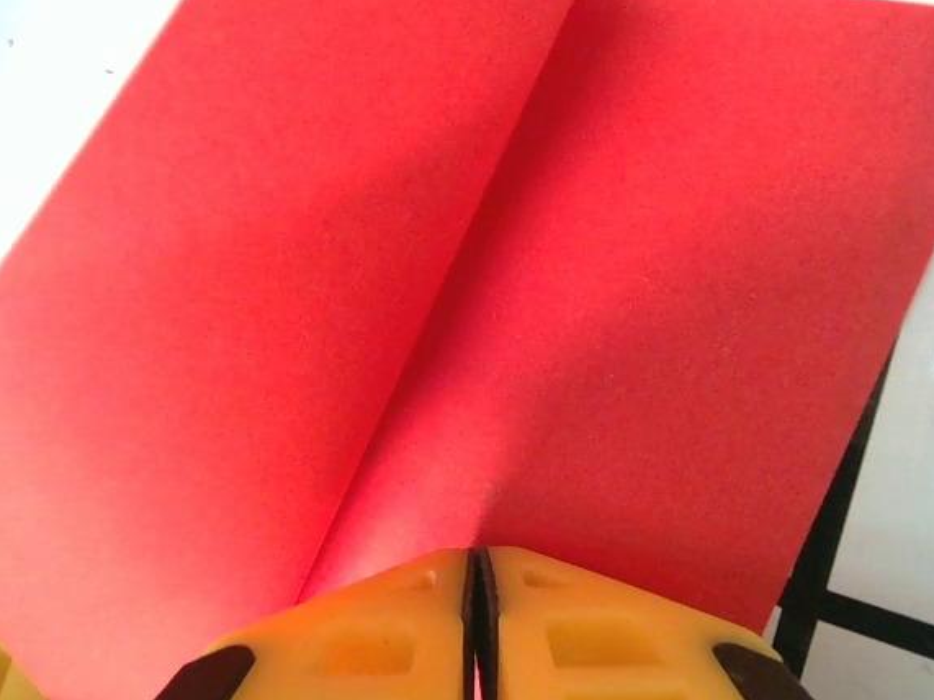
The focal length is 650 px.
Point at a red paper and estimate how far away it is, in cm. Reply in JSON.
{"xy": [642, 372], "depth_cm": 7.7}
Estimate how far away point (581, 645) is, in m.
0.07
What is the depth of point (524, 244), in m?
0.08
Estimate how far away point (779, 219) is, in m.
0.07
